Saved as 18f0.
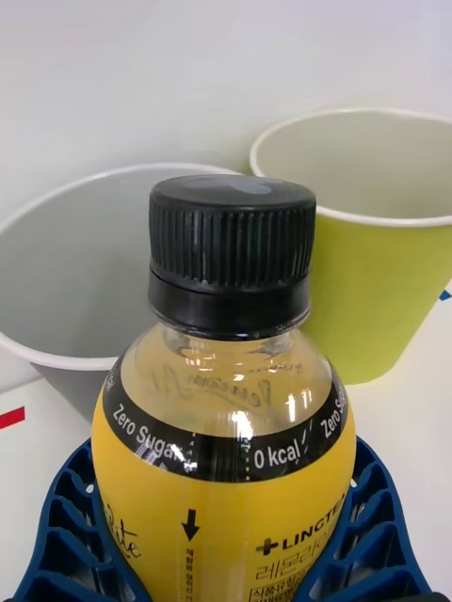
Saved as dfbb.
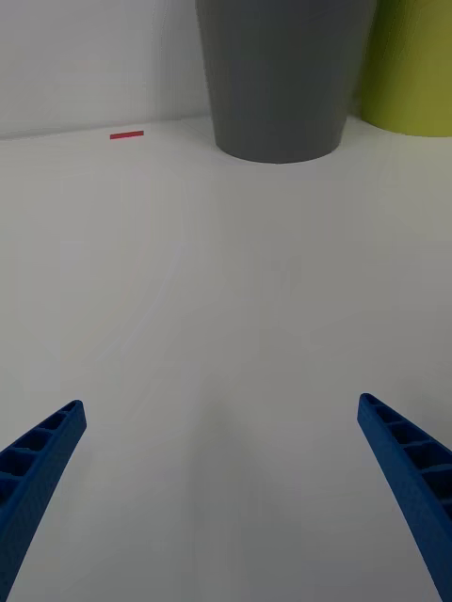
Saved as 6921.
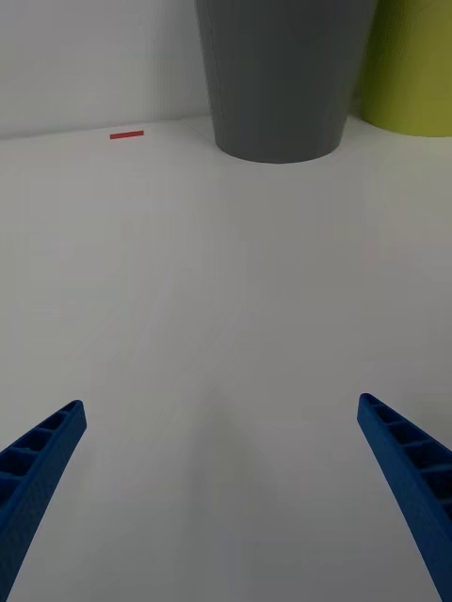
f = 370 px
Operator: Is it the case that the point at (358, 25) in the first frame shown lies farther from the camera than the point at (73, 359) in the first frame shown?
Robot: yep
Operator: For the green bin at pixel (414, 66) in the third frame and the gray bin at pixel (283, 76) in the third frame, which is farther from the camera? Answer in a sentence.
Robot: When the green bin at pixel (414, 66) in the third frame and the gray bin at pixel (283, 76) in the third frame are compared by camera distance, the farther is the green bin.
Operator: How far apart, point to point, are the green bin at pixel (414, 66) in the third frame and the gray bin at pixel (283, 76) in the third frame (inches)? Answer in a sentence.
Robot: The distance of the green bin at pixel (414, 66) in the third frame from the gray bin at pixel (283, 76) in the third frame is about 6.8 inches.
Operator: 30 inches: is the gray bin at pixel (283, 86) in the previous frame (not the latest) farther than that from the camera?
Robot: nope
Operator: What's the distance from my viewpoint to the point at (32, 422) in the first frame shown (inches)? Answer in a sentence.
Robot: Relative to the camera, the point at (32, 422) in the first frame shown sits at a depth of 16.1 inches.
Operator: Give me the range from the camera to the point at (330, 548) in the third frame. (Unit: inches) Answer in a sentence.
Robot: The point at (330, 548) in the third frame has a depth from the camera of 5.8 inches.
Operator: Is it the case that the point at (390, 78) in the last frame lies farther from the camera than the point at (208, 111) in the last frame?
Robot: nope
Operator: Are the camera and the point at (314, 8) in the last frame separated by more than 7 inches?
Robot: yep
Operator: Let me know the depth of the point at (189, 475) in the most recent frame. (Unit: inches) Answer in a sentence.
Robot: The depth of the point at (189, 475) in the most recent frame is 6.7 inches.
